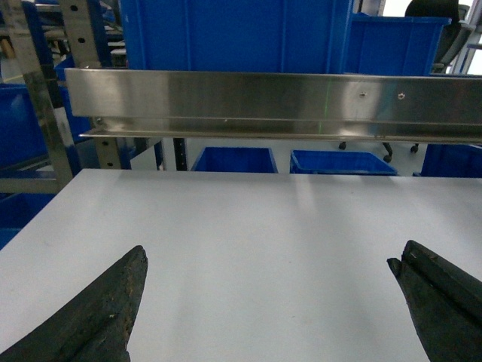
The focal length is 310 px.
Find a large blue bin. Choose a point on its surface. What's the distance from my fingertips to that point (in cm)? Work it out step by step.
Where the fingertips would meet: pixel (276, 256), depth ≈ 10.0 cm
Large blue bin: pixel (227, 35), depth ≈ 42.8 cm
Ahead = object depth - fingertip depth = 42.8 - 10.0 = 32.8 cm
Right of the fingertips ≈ -4.0 cm
Down from the fingertips ≈ -23.6 cm
Straight-line distance = sqrt(ahead^2 + right^2 + down^2) = sqrt(32.8^2 + (-4.0)^2 + (-23.6)^2) = 40.6 cm
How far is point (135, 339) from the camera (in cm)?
28.0
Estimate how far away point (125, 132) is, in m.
0.504
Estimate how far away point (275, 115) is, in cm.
45.9
